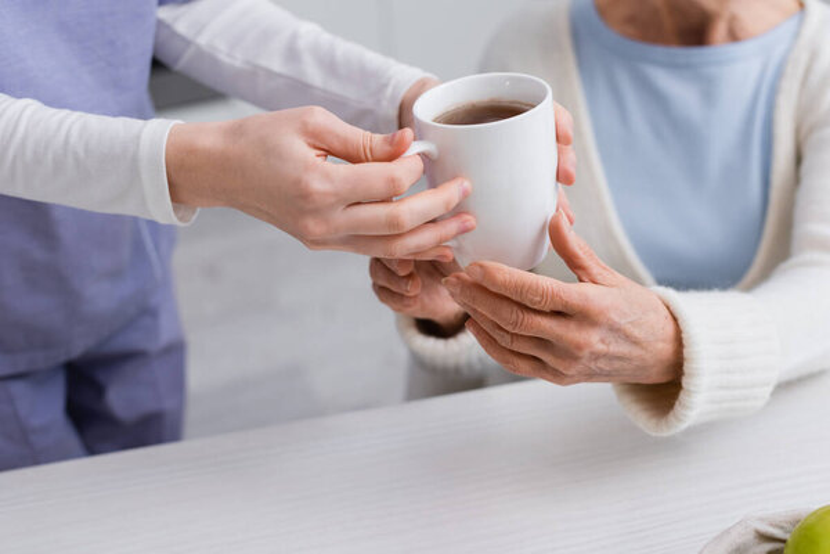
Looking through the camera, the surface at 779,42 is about 1053 mm away.
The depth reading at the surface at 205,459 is 865 mm.
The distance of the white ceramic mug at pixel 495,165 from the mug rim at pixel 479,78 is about 75 mm.
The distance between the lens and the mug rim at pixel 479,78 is 789 mm.
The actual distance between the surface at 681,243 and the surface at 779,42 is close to 177 mm.
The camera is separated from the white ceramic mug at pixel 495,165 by 739 mm.
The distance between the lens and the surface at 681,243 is 1077 mm.
